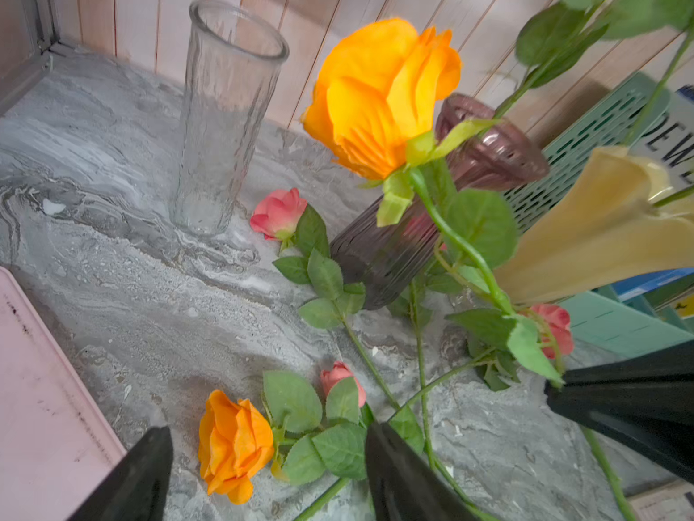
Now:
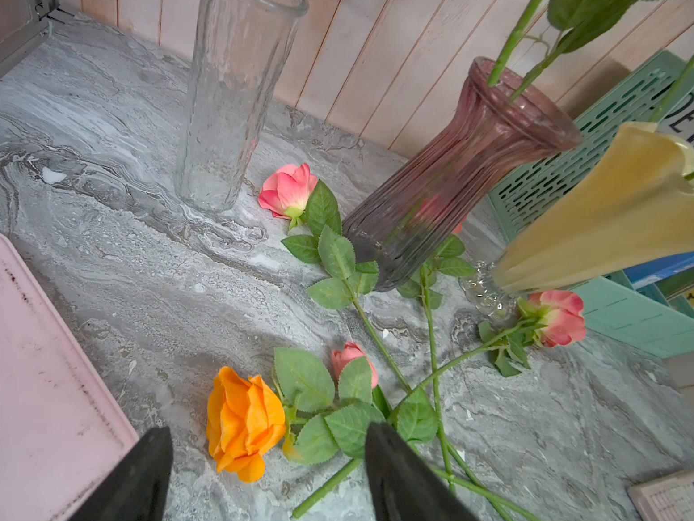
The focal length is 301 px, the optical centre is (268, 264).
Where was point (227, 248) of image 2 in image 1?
[220, 272]
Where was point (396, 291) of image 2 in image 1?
[385, 308]
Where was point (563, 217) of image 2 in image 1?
[543, 235]
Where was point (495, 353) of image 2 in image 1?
[483, 368]
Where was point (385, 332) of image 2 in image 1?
[374, 350]
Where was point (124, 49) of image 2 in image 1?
[122, 79]
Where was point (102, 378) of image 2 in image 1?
[98, 404]
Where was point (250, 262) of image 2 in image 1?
[242, 284]
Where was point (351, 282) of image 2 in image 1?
[340, 303]
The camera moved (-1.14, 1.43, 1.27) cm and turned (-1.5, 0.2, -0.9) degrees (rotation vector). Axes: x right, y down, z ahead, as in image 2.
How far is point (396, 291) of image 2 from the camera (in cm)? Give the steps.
Match in image 1: (385, 308)
Lens distortion: small
Without the rotation = (385, 308) rotated by (1.5, -0.2, 0.9) degrees = (383, 302)
Shift in x = 383 - 396 = -13 px
Pixels from centre = 383 - 268 = 115 px
Depth = (focal length * move right - pixels from centre * move ahead) / shift = (301 * (-1.14) - 115 * 1.27) / (-13) = (-343.14 - 146.05) / (-13) = -489.19 / (-13) = 37.6 cm
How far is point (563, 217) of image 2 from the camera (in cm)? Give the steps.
Match in image 1: (543, 235)
Lens distortion: small
Without the rotation = (543, 235) rotated by (1.5, -0.2, 0.9) degrees = (542, 231)
Shift in x = 542 - 563 = -21 px
Pixels from centre = 542 - 268 = 274 px
Depth = (focal length * move right - pixels from centre * move ahead) / shift = (301 * (-1.14) - 274 * 1.27) / (-21) = (-343.14 - 347.98) / (-21) = -691.12 / (-21) = 32.9 cm
